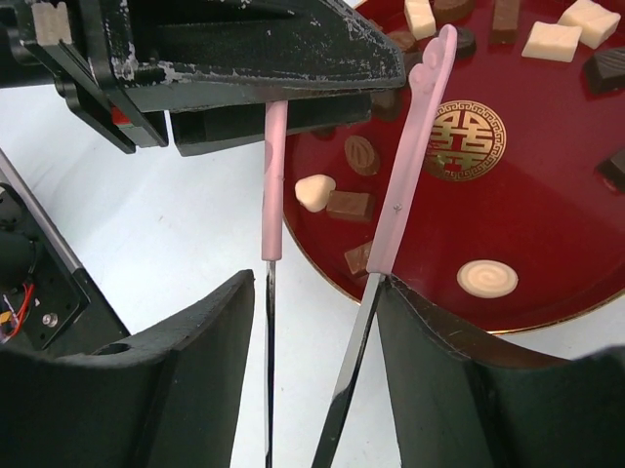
Operator: Check whether the spot at pixel (243, 39) lies at a greater depth than the spot at pixel (426, 170). True or false?
Robot: False
Operator: Check whether the spot at pixel (227, 73) lies at a greater depth than the spot at pixel (588, 271). True or false?
Robot: False
Operator: What's the distance to the spot at pixel (507, 168) from the camera position?
Robot: 29 centimetres
Operator: At what distance from the camera does the spot at pixel (322, 344) appear?
Robot: 30 centimetres
Operator: How far away from the viewer does the spot at pixel (452, 296) sit?
Robot: 28 centimetres
Operator: How far from the spot at pixel (452, 296) is the spot at pixel (426, 170)?
Robot: 10 centimetres
